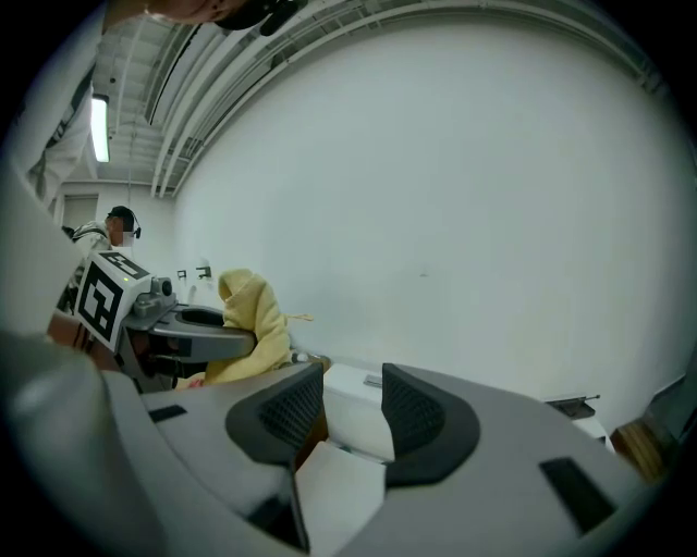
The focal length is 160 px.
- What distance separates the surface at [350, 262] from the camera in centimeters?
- It's about 63.5 cm away.
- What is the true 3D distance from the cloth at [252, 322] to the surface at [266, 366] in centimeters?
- approx 4.6 cm
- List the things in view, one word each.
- Gripper, person, garment, wall, light, pipes, marker
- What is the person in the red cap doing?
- The cap is black, not red.
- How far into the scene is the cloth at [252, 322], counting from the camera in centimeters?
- Somewhere near 15.0 cm.
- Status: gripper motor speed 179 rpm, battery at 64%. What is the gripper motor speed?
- The gripper motor speed is 179 rpm.
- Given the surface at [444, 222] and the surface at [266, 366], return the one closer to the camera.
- That would be the surface at [266, 366].
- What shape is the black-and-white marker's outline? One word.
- Square
